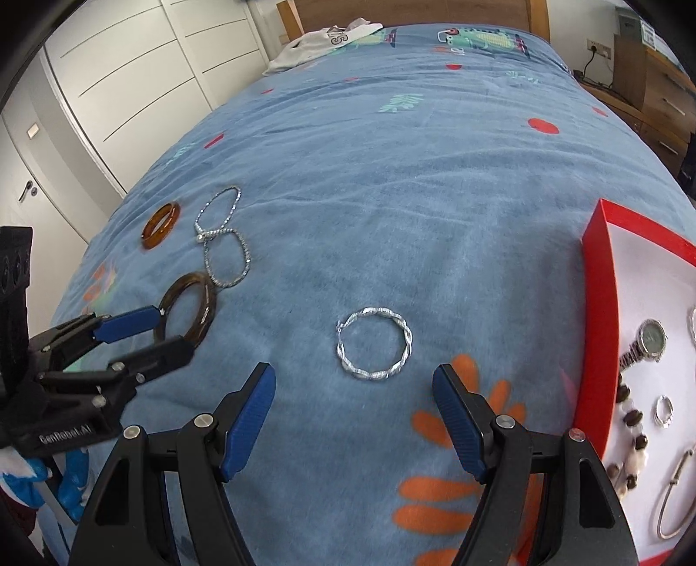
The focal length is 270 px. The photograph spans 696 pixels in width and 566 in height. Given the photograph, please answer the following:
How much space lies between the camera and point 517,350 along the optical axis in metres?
0.113

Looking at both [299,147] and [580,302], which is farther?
[299,147]

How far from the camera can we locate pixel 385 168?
0.692 feet

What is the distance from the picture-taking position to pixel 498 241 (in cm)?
14.8

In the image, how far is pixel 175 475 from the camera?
0.119 m

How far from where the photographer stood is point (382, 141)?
24.2cm

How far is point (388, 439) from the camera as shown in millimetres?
108

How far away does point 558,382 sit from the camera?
0.098m

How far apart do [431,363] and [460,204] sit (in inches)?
4.52

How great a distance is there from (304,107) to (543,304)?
45.8cm

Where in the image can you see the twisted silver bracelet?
[373,343]

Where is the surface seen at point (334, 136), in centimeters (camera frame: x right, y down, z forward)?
(-2.3, -18.4, 26.8)

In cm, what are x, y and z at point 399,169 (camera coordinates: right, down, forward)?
(3.8, -10.9, 20.7)

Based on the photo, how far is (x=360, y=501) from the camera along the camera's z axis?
0.096 meters

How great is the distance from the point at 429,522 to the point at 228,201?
0.307 meters

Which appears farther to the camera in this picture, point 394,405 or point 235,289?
point 235,289

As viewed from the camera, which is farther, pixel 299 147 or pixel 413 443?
pixel 299 147
